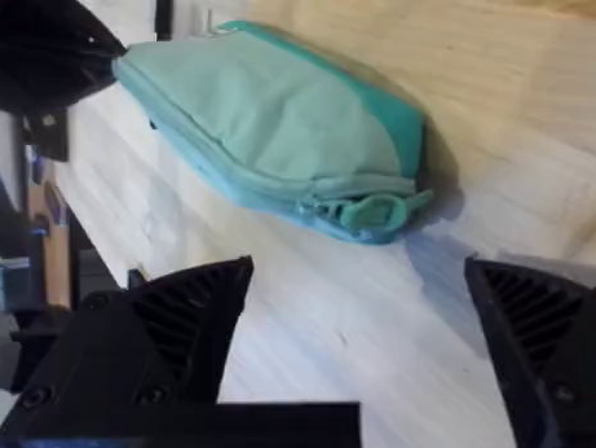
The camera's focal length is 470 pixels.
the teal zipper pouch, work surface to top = 9.3 centimetres
